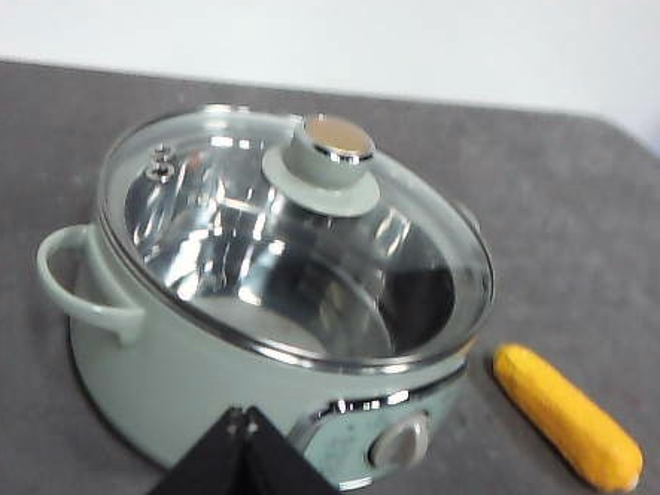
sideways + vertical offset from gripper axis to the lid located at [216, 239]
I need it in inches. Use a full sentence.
To line the gripper up with the lid located at [216, 239] in its own frame, it should move 0.7 inches left and 2.5 inches down.
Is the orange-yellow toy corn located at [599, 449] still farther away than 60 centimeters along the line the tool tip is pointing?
No
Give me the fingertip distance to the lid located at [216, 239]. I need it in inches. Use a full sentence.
Measured from the fingertips, the lid located at [216, 239] is 14.5 inches away.
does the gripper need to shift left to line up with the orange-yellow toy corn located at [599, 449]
No
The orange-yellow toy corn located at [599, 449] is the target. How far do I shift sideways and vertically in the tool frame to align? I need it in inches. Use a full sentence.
The alignment correction needed for the orange-yellow toy corn located at [599, 449] in the end effector's frame is 9.8 inches right and 7.7 inches down.
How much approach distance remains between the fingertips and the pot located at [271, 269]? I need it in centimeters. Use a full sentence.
Depth-wise, along the approach, the pot located at [271, 269] lies in front of the fingers by 37.4 centimeters.
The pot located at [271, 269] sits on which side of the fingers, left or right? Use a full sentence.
With respect to the fingers, the pot located at [271, 269] is located on the right.
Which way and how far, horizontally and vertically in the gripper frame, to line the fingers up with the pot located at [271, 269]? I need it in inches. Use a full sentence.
Aligning the claw with the pot located at [271, 269] in the gripper's frame takes 0.9 inches right and 3.6 inches down.
